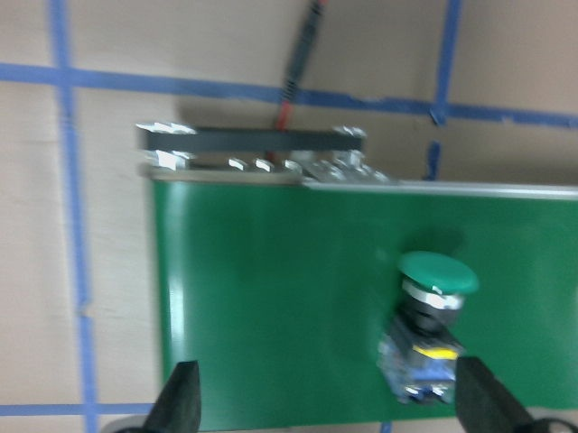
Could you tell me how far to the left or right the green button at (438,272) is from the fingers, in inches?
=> 2.6 inches right or so.
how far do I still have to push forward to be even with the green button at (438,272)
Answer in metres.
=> Something like 0.070 metres.
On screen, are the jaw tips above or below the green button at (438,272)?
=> The jaw tips appear below the green button at (438,272) in the photo.
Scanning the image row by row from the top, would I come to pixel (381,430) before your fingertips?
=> No.
